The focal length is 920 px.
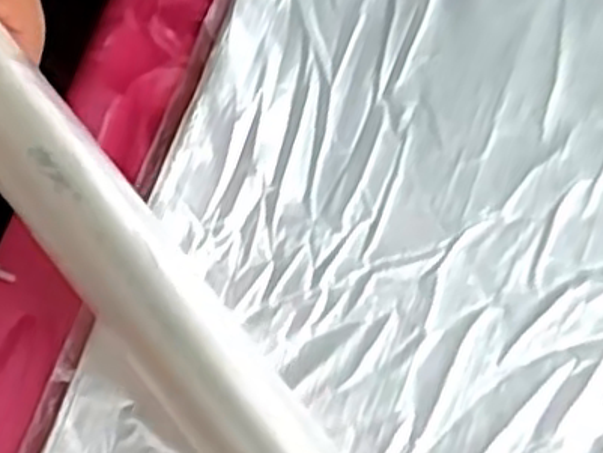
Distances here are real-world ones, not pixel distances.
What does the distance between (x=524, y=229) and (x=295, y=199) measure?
91mm

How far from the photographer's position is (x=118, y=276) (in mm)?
322

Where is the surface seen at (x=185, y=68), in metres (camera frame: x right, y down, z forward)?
(-0.050, -0.065, 0.385)

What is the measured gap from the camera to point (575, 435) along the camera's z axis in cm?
37.3

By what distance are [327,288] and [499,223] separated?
0.074 meters

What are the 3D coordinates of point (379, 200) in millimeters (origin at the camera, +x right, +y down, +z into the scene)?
(28, -10, 384)

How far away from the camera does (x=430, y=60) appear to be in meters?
0.403

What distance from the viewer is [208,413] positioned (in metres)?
0.321

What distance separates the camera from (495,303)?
0.381 m

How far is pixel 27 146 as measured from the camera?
12.49 inches

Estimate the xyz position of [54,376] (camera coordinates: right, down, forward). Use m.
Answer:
(-0.096, 0.059, 0.344)

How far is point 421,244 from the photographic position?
382 mm

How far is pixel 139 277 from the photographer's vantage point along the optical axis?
0.322 meters

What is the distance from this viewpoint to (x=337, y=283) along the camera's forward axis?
373 mm

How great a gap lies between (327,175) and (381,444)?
0.108 meters
